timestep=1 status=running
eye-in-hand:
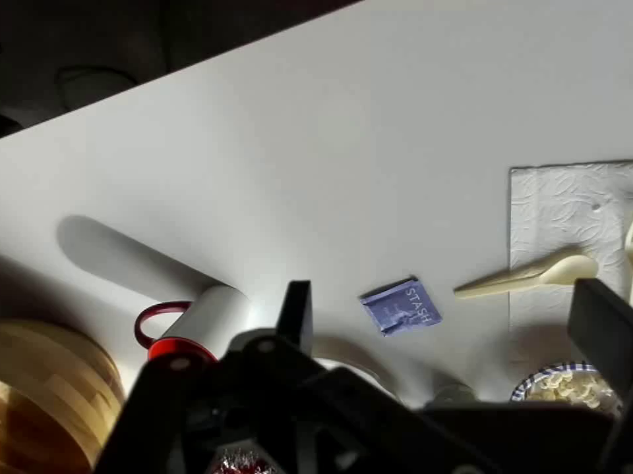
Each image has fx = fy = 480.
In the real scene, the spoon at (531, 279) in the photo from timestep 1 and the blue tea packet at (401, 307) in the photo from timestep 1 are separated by 145 mm, point to point.
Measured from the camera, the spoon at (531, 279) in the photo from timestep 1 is 485 mm away.
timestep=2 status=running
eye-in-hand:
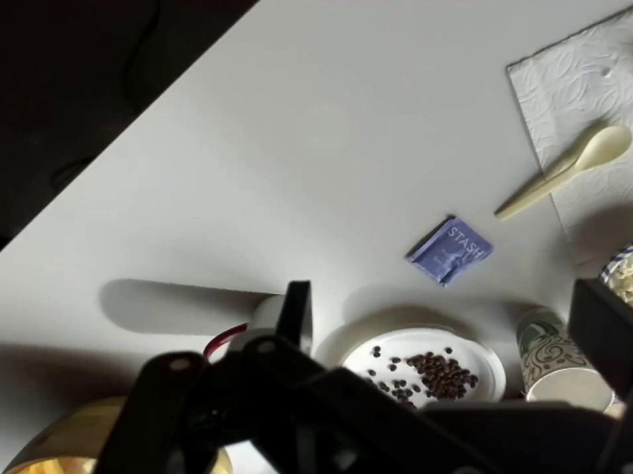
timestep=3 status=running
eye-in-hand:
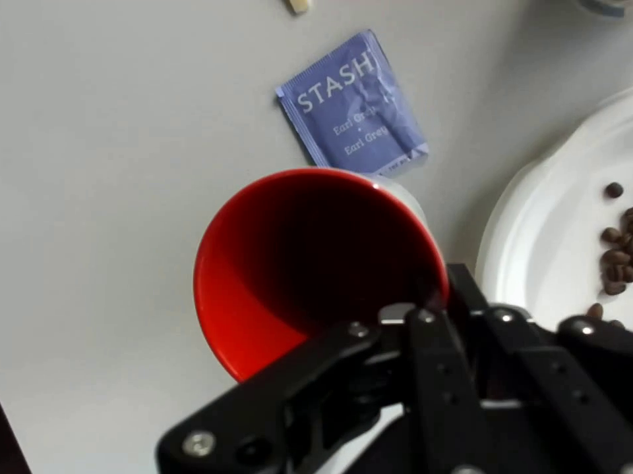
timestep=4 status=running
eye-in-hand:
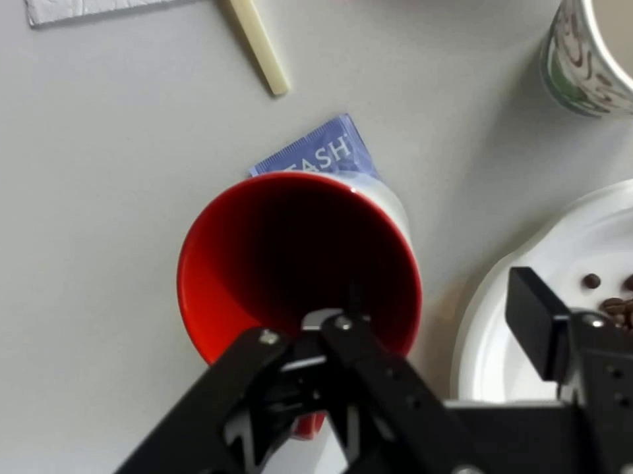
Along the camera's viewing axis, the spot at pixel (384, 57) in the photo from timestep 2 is 437 mm out.
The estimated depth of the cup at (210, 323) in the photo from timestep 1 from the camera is 545 mm.
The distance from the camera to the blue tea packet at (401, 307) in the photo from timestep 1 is 553 mm.
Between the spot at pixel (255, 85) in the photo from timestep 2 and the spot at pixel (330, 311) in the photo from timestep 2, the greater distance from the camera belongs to the spot at pixel (330, 311) in the photo from timestep 2.
